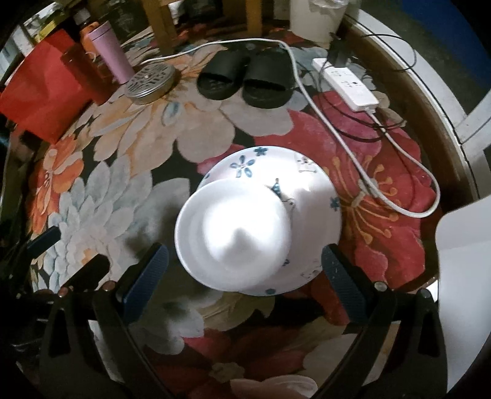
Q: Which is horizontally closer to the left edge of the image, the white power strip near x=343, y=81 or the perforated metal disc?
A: The perforated metal disc.
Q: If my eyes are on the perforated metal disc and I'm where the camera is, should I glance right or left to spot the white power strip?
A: Right.
